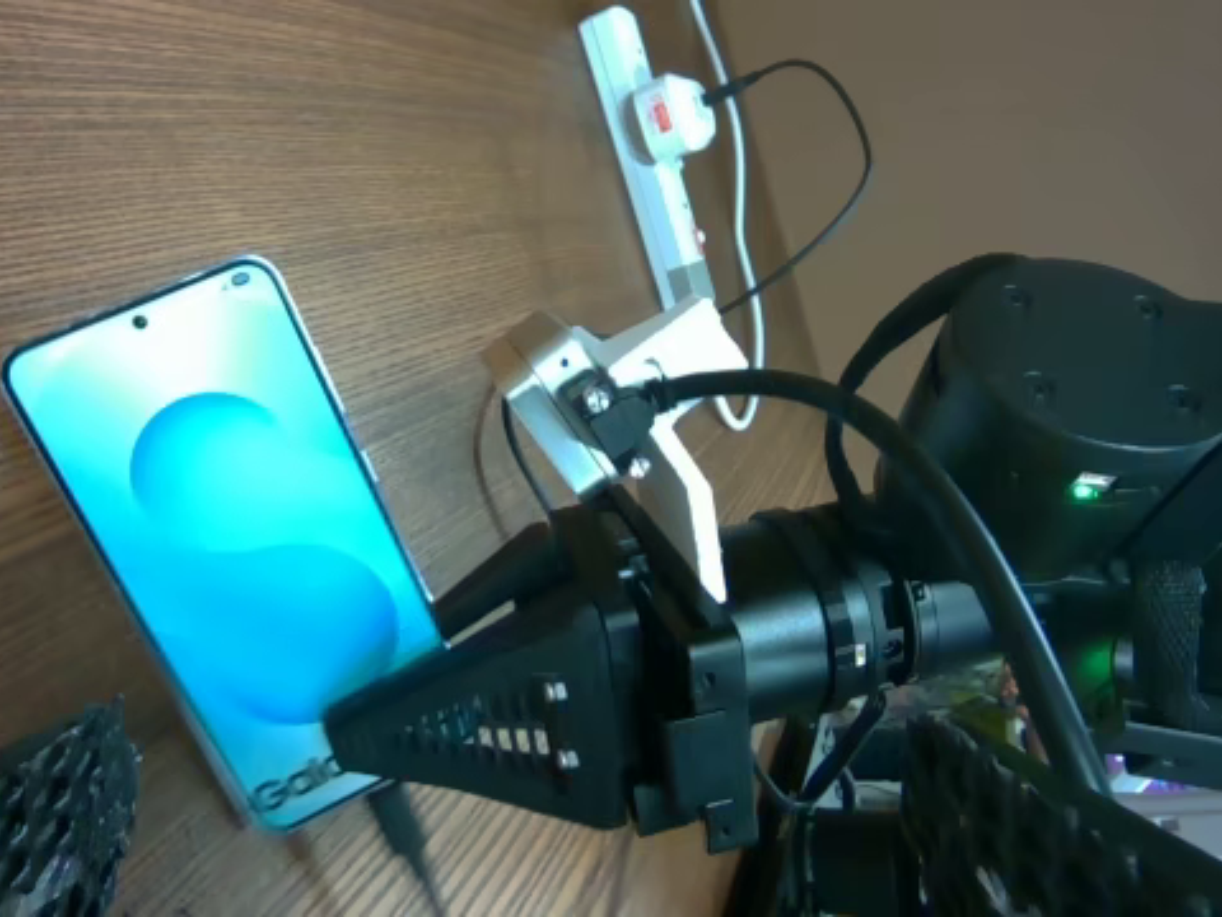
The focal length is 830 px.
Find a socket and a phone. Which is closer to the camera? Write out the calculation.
Socket: at (614, 52), depth ≈ 53.5 cm
Phone: at (215, 551), depth ≈ 19.8 cm
Depths: 19.8 < 53.5
Closer: phone
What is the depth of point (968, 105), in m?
0.754
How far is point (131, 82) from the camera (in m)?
0.244
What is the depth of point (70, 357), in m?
0.179
